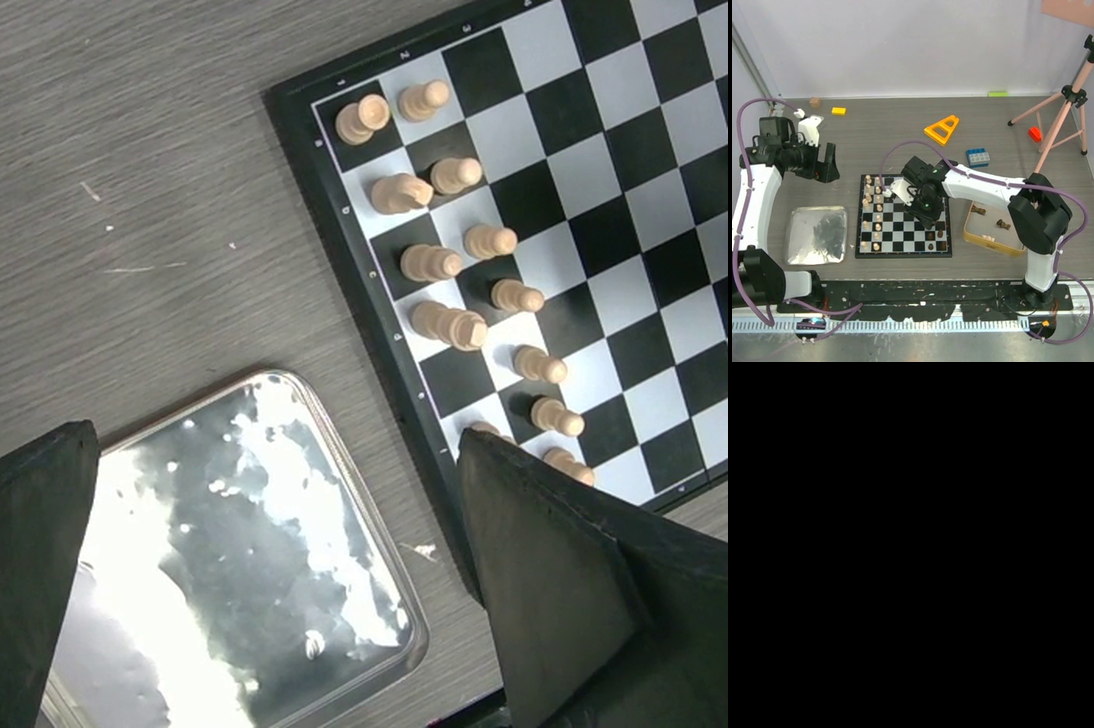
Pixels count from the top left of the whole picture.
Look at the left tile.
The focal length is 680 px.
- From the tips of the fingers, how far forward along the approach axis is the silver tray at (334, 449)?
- Around 9.8 cm.
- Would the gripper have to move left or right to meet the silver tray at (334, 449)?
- Right.
